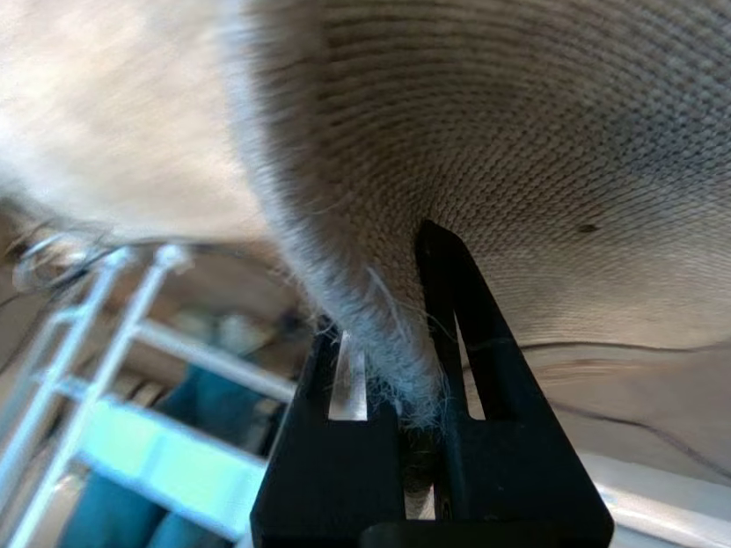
Can you tell how far the spot at pixel <89, 217> is from the camera?
(A) 18.4 inches
(B) 39.6 inches
Answer: (B) 39.6 inches
What's the as-the-crow-flies distance from the spot at pixel <617, 461> to the spot at pixel <215, 93>?
(A) 105.3 inches
(B) 48.6 inches
Answer: (B) 48.6 inches
distance camera the spot at pixel <186, 129>
(A) 21.8 inches
(B) 13.5 inches
Answer: (A) 21.8 inches
Please tell me the depth of the spot at pixel <2, 241> as seen from the camera.
(A) 50.3 inches
(B) 33.5 inches
Answer: (A) 50.3 inches
Please determine how far apart the spot at pixel <122, 438> and the spot at pixel <89, 217> are.
(A) 38.8 inches
(B) 12.4 inches
(C) 68.6 inches
(D) 21.9 inches
Answer: (D) 21.9 inches
Guess how far the spot at pixel <617, 461> is from the lens.
(A) 51.6 inches
(B) 77.3 inches
Answer: (A) 51.6 inches
